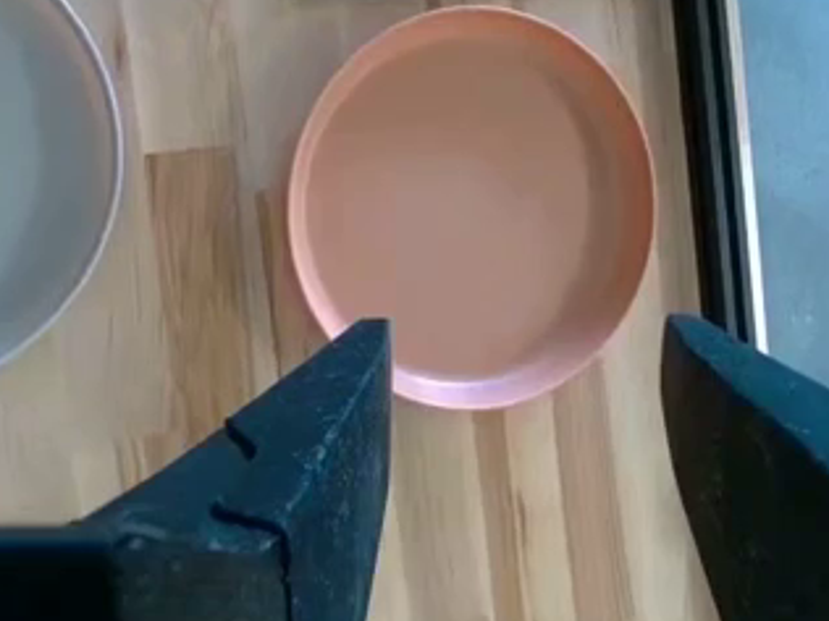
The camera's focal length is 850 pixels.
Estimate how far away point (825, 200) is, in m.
1.651
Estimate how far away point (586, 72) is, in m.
0.421
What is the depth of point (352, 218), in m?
0.391
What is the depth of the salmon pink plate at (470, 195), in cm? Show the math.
True span ≈ 18.8 cm
Opposite edges: (472, 9), (472, 407)
Span in the image = 407 - 9 = 398 px
Distance = focal length · true span / span in the image = 850 · 18.8 / 398 = 40.2 cm
